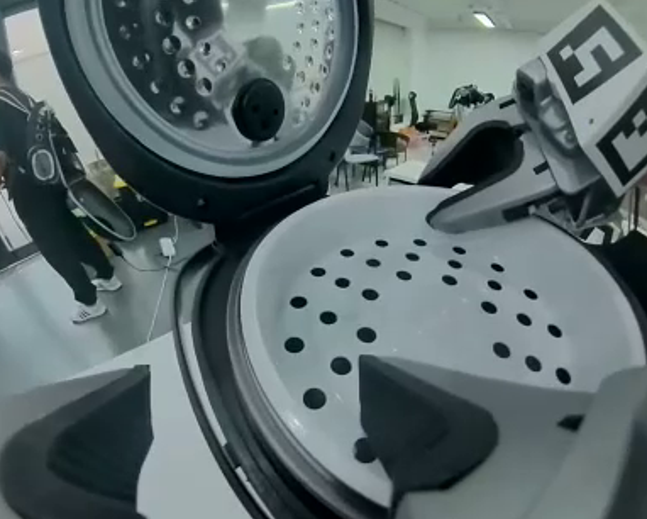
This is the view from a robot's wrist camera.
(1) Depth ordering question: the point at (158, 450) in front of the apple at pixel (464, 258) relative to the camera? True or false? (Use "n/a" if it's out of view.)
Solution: n/a
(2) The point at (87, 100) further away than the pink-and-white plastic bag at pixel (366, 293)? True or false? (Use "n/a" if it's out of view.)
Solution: n/a
